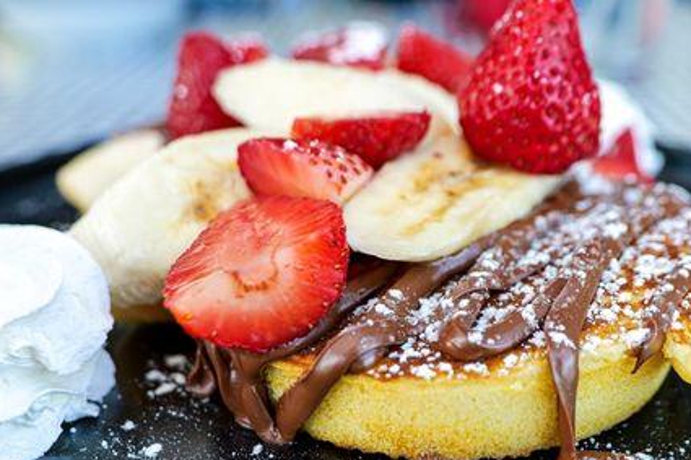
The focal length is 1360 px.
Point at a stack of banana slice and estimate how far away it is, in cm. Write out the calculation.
Pixel: (267, 108)
Endpoints: (67, 195), (550, 176)
Apparent span = √((550 - 67)² + (195 - 176)²) = 483 px
Physical span ≈ 10.2 cm
Distance = focal length · physical span / apparent span = 1360 · 10.2 / 483 = 28.7 cm
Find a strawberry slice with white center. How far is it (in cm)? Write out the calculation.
Pixel: (260, 273)
Endpoints: (176, 319), (343, 228)
Apparent span = √((343 - 176)² + (319 - 228)²) = 190 px
Physical span ≈ 3.6 cm
Distance = focal length · physical span / apparent span = 1360 · 3.6 / 190 = 25.8 cm
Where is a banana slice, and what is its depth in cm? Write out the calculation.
Pixel: (324, 93)
Endpoints: (213, 90), (454, 99)
Apparent span = √((454 - 213)² + (99 - 90)²) = 241 px
Physical span ≈ 5.5 cm
Distance = focal length · physical span / apparent span = 1360 · 5.5 / 241 = 31.0 cm
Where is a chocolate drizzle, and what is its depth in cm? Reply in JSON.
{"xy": [486, 329], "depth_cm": 25.4}
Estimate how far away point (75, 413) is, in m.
0.269
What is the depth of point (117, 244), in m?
0.284
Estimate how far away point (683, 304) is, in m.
0.267
